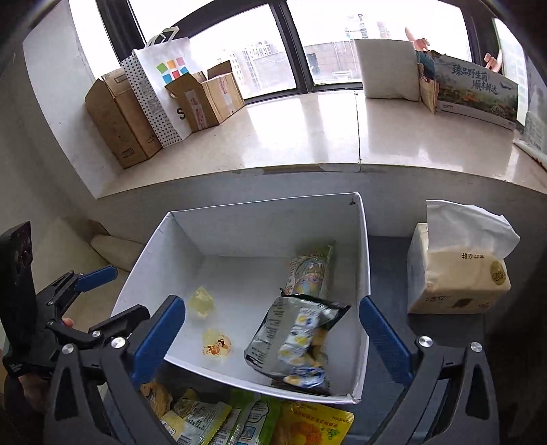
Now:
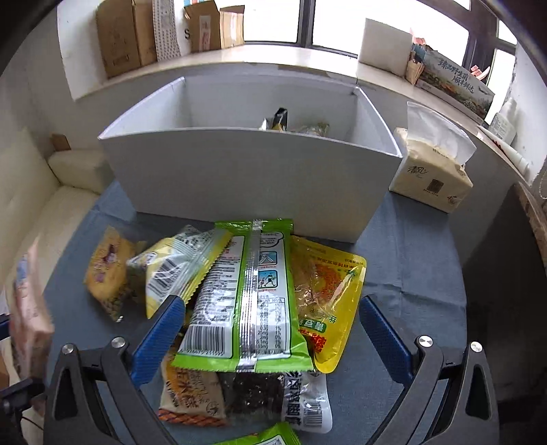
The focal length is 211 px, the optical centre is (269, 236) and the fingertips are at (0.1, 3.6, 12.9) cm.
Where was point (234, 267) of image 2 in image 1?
[226, 435]
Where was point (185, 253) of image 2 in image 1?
[193, 431]
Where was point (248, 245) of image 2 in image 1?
[239, 420]
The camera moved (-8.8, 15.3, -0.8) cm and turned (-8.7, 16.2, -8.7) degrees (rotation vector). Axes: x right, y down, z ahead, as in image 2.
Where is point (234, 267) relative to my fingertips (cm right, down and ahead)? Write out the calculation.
In image 1: (226, 435)
Lens distortion: too large to triangulate
Estimated depth ≈ 15.2 cm
Right of the camera = (x - centre x) · depth / focal length = (234 - 269) · 15.2 / 211 = -2.5 cm
Down from the camera = (y - centre y) · depth / focal length = (267 - 236) · 15.2 / 211 = 2.2 cm
From the fingertips = (right, down, depth) - fingertips = (-2.5, 2.2, 15.2) - (0.1, 3.6, 12.9) = (-2.6, -1.4, 2.3) cm
Would the fingertips close on that exact spot? no
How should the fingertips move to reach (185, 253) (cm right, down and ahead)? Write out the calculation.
In image 1: (193, 431)
Lens distortion: too large to triangulate
Estimated depth ≈ 14.2 cm
Right of the camera ≈ -6.0 cm
Down from the camera ≈ 1.2 cm
From the fingertips = (right, down, depth) - fingertips = (-6.0, 1.2, 14.2) - (0.1, 3.6, 12.9) = (-6.1, -2.4, 1.3) cm
Would the fingertips close on that exact spot? no
